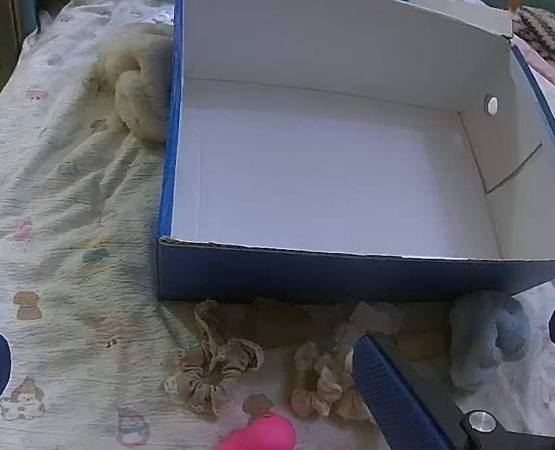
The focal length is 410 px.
Point (95, 64) closer than 22 centimetres to the lens? (Y/N)
Answer: N
Guess how far the bed at (53, 191) is from the lens. Report lengths in centimetres. Roughly is fine. Don't use digits. If something is missing from the image, reply 'none'.
Answer: thirty centimetres
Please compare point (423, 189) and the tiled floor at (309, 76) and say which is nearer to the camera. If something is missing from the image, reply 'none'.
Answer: none
